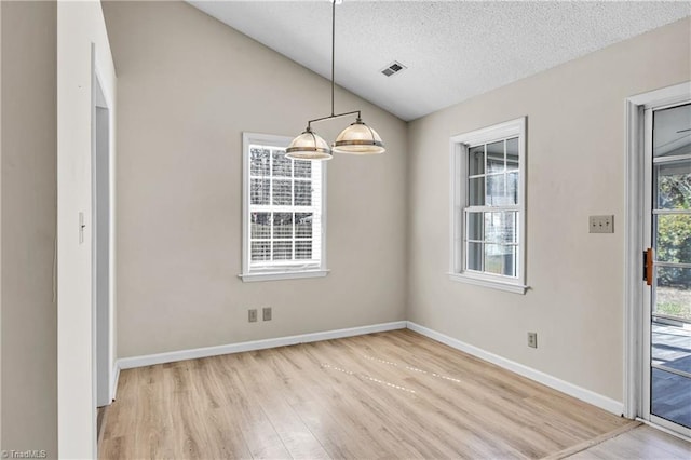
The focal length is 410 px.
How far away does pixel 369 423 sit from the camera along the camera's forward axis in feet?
8.83

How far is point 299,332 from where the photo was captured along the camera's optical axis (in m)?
4.46

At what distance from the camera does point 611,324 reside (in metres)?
2.86

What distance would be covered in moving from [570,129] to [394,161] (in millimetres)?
2169

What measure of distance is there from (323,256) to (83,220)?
2.97 m

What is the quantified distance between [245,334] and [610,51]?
3899 millimetres

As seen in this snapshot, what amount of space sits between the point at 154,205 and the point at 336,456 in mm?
2686

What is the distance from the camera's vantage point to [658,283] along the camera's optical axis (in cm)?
269

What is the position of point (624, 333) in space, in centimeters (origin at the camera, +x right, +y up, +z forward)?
(187, -69, 277)

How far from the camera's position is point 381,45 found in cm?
365

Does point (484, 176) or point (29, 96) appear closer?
point (29, 96)

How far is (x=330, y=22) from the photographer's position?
3.56m

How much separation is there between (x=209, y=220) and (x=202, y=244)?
241 mm

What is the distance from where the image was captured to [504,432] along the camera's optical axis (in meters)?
2.58

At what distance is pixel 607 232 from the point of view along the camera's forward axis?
2.87m

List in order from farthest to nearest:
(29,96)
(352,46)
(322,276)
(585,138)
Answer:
(322,276), (352,46), (585,138), (29,96)

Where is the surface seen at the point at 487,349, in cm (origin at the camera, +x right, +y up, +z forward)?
(134, -113, 389)

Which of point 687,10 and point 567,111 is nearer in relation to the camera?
point 687,10

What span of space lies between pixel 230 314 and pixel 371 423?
1994 mm

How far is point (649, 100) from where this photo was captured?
263 cm

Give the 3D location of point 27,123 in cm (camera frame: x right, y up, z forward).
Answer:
(-94, 31, 121)

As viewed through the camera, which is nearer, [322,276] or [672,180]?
[672,180]

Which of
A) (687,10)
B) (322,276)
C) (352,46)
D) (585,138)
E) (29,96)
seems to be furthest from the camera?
(322,276)
